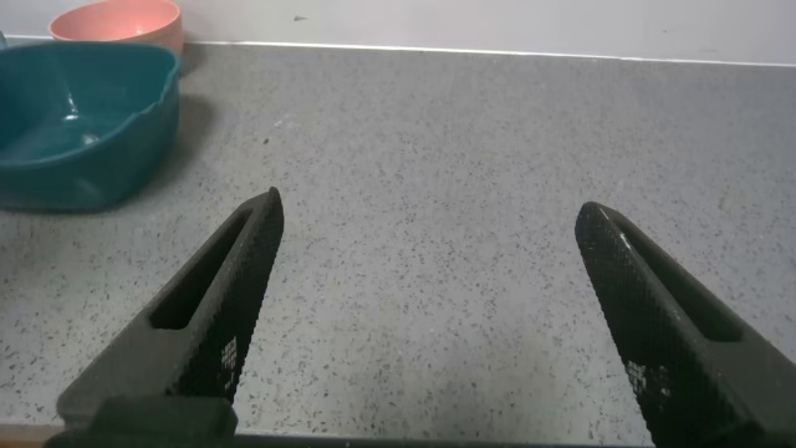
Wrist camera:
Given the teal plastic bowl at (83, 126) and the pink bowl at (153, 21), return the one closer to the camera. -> teal plastic bowl
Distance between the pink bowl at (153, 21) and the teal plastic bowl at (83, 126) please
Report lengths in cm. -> 19.9
